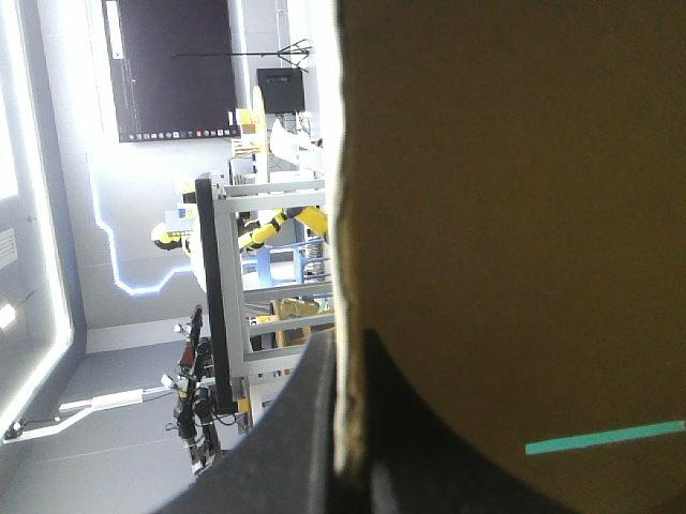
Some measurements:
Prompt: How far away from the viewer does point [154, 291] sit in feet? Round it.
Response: 18 ft

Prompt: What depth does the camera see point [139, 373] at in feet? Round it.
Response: 16 ft

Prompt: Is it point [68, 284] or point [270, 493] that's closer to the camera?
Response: point [270, 493]

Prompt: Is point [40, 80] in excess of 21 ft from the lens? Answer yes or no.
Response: no

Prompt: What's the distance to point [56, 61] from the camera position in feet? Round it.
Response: 16 ft

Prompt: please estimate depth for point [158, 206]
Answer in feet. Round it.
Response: 18 ft

